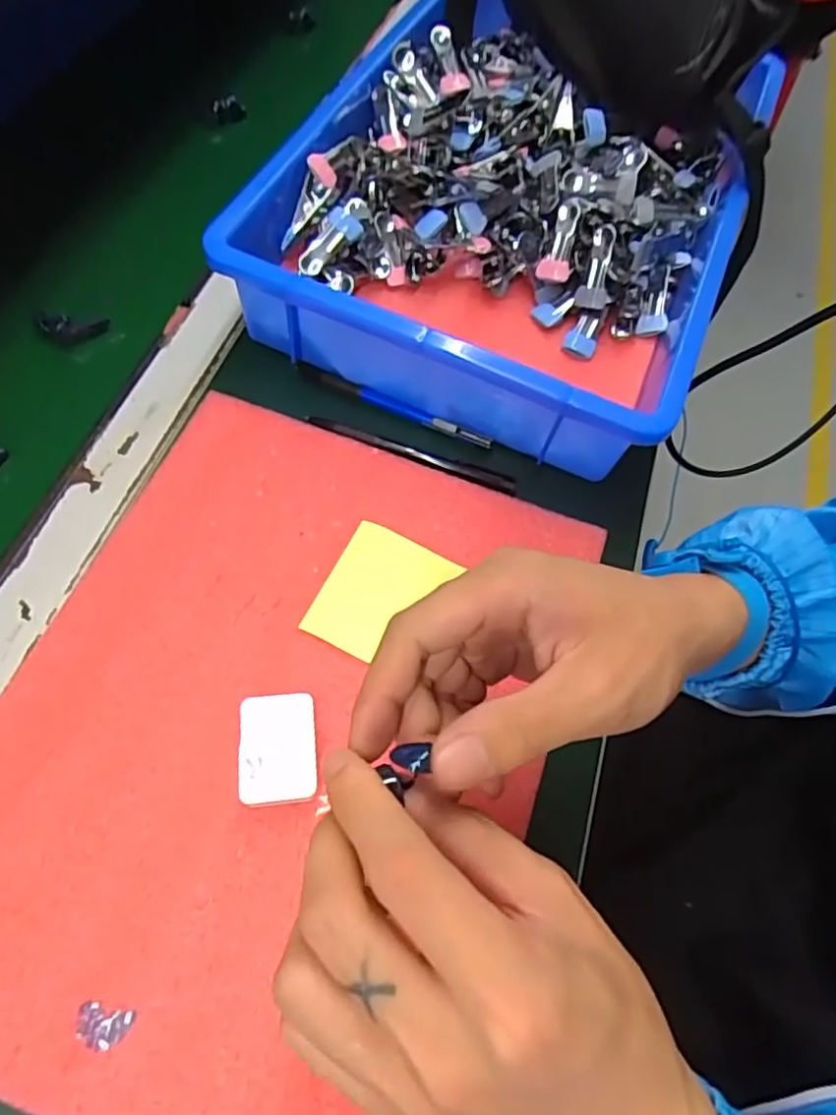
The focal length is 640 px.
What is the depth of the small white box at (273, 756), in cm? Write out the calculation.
Opposite edges: (277, 695), (277, 804)
Real span parallel to the image plane ≈ 5.3 cm
Span in pixels = 804 − 695 = 109 px
Depth = focal length × real span / span in pixels = 640 × 5.3 / 109 = 31.1 cm
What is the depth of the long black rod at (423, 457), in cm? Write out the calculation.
Opposite edges: (306, 419), (515, 488)
Real span parallel to the image plane ≈ 14.2 cm
Span in pixels = √((515 − 306)² + (488 − 419)²) = 220 px
Depth = focal length × real span / span in pixels = 640 × 14.2 / 220 = 41.3 cm
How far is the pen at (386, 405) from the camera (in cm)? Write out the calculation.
Opposite edges: (295, 367), (492, 446)
Real span parallel to the image plane ≈ 14.2 cm
Span in pixels = √((492 − 295)² + (446 − 367)²) = 212 px
Depth = focal length × real span / span in pixels = 640 × 14.2 / 212 = 42.9 cm
